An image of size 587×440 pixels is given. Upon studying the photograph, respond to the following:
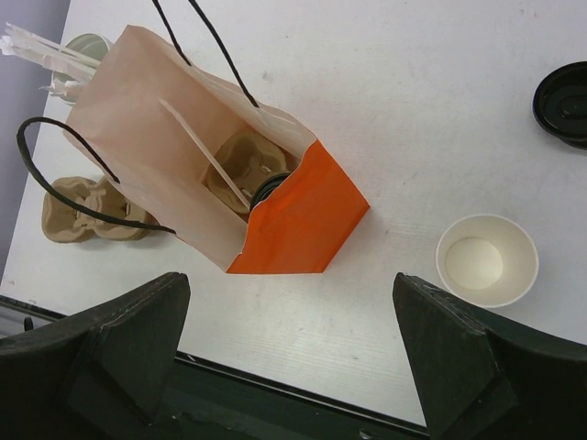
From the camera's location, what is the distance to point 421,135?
18.68 inches

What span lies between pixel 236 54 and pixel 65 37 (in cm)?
41.9

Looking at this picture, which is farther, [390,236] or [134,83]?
[390,236]

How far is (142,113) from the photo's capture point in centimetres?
36.6

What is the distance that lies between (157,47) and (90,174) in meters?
0.419

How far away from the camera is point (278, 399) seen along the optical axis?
484 mm

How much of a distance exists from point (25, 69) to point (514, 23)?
873 millimetres

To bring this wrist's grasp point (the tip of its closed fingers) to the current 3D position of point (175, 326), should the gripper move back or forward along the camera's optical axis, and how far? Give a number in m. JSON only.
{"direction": "back", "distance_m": 0.019}

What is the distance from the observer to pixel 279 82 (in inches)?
21.89

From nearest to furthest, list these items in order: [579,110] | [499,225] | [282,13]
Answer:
1. [499,225]
2. [579,110]
3. [282,13]

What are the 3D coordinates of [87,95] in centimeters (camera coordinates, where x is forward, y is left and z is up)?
(31.7, 18.1, 10.9)

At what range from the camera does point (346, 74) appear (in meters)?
0.522

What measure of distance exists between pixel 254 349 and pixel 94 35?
0.488 meters

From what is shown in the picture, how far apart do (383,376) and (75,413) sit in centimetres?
43.5

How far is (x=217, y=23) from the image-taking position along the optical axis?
2.009ft

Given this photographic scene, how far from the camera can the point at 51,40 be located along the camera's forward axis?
30.39 inches

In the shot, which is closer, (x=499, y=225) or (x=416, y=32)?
(x=499, y=225)

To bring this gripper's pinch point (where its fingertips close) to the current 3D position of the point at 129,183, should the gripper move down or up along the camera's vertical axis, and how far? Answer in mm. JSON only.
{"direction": "up", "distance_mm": 48}

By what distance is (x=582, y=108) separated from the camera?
1.308 feet

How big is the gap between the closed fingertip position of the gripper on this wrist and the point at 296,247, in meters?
0.186

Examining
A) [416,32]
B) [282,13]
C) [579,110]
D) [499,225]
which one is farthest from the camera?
[282,13]

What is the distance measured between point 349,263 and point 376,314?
7.3 centimetres

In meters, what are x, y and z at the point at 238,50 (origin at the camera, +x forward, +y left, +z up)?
(0.590, 0.088, 0.276)

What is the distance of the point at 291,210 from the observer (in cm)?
27.3

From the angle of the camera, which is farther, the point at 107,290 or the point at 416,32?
the point at 107,290

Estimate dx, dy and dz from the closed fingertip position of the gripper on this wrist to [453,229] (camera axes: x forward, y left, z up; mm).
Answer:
(211, -165, 8)

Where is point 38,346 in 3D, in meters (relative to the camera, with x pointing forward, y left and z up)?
(0.067, 0.048, -0.024)
